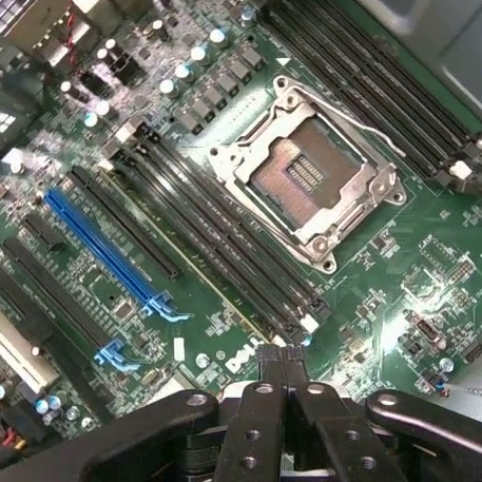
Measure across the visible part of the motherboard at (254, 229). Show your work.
True size ≈ 31.0 cm
Opposite edges: (57, 430), (418, 63)
Size in pixels = √((418 - 57)² + (430 - 63)²) = 515 px
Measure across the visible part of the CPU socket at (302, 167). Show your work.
True size ≈ 8.3 cm
Opposite edges: (256, 121), (359, 223)
Size in pixels = √((359 - 256)² + (223 - 121)²) = 145 px
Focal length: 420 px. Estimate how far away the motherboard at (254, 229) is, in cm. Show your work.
Distance = focal length · true size / size in pixels = 420 · 31.0 / 515 = 25.3 cm
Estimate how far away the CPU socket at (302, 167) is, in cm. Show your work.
Distance = focal length · true size / size in pixels = 420 · 8.3 / 145 = 24.0 cm
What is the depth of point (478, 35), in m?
0.188
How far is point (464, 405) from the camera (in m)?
0.250
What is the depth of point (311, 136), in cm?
23.9
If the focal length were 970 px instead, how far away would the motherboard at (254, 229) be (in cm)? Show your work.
Distance = focal length · true size / size in pixels = 970 · 31.0 / 515 = 58.4 cm
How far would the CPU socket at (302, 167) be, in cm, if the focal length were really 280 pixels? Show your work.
Distance = focal length · true size / size in pixels = 280 · 8.3 / 145 = 16.0 cm
